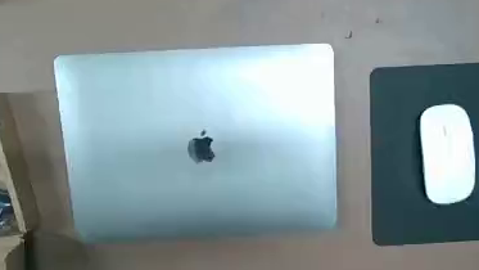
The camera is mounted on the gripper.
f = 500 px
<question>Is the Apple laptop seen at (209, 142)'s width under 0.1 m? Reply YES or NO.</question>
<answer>NO</answer>
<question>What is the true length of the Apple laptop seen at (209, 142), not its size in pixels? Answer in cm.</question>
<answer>About 30.4 cm, I think.</answer>
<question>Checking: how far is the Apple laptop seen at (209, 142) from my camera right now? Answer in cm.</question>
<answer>Its depth is about 56.2 cm.</answer>
